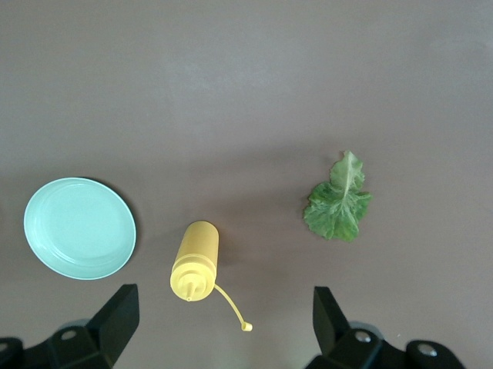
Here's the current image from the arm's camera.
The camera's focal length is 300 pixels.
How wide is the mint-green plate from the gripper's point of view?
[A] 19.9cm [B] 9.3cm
A

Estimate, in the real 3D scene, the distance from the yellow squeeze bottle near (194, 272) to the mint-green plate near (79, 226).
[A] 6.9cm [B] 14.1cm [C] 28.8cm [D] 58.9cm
C

